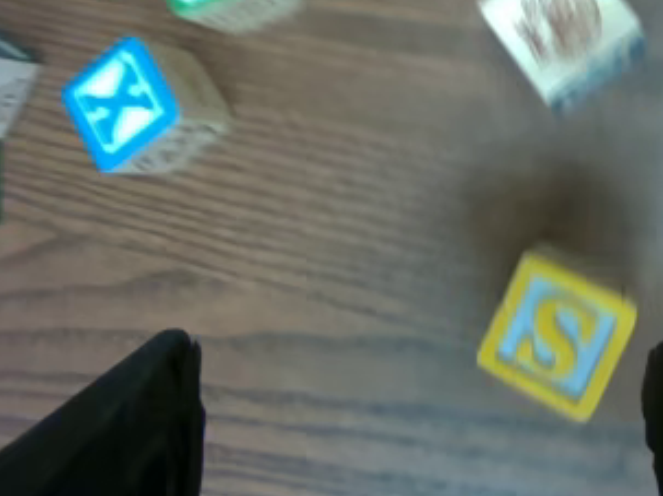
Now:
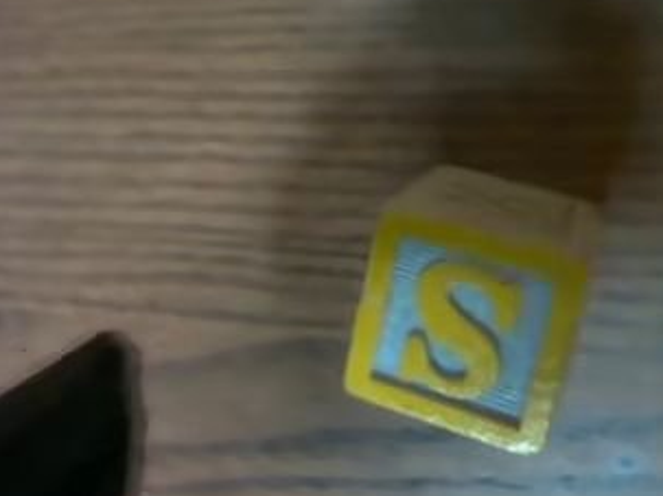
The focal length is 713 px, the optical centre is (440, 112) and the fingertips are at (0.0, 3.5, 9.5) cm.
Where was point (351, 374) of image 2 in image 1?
[482, 353]
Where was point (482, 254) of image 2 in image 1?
[578, 295]
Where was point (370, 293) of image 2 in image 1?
[506, 307]
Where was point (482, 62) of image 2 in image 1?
[584, 184]
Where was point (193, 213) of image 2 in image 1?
[365, 239]
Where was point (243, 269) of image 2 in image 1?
[390, 284]
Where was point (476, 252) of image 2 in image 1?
[575, 293]
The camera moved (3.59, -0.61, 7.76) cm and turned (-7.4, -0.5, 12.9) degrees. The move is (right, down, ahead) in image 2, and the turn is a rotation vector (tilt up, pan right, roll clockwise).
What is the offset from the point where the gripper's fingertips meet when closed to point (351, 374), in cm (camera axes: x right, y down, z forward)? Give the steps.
Same point in image 1: (482, 353)
Lens distortion: small
Corrected for the turn = (482, 353) rotated by (7.4, 0.5, -12.9) degrees = (528, 240)
Parallax in x = 528 - 351 = 177 px
Pixels from centre = 528 - 440 = 88 px
Depth = (focal length * move right - pixels from centre * move ahead) / parallax = (713 * 3.59 - 88 * 7.76) / 177 = (2559.67 - 682.88) / 177 = 1876.79 / 177 = 10.6 cm
Right of the camera = (x - centre x) * depth / focal length = (351 - 440) * 10.6 / 713 = -1.3 cm
Down from the camera = (y - centre y) * depth / focal length = (374 - 112) * 10.6 / 713 = 3.9 cm
From the fingertips = (right, down, depth) - fingertips = (-1.3, 3.9, 10.6) - (0.0, 3.5, 9.5) = (-1.3, 0.4, 1.1) cm
Between the fingers? maybe
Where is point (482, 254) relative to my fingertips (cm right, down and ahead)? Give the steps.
Same point in image 1: (578, 295)
Lens distortion: small
Corrected for the turn = (578, 295) rotated by (7.4, 0.5, -12.9) degrees = (608, 165)
Parallax in x = 608 - 482 = 126 px
Pixels from centre = 608 - 440 = 168 px
Depth = (focal length * move right - pixels from centre * move ahead) / parallax = (713 * 3.59 - 168 * 7.76) / 126 = (2559.67 - 1303.68) / 126 = 1255.99 / 126 = 10.0 cm
Right of the camera = (x - centre x) * depth / focal length = (482 - 440) * 10.0 / 713 = 0.6 cm
Down from the camera = (y - centre y) * depth / focal length = (254 - 112) * 10.0 / 713 = 2.0 cm
From the fingertips = (right, down, depth) - fingertips = (0.6, 2.0, 10.0) - (0.0, 3.5, 9.5) = (0.6, -1.5, 0.5) cm
Between the fingers? maybe
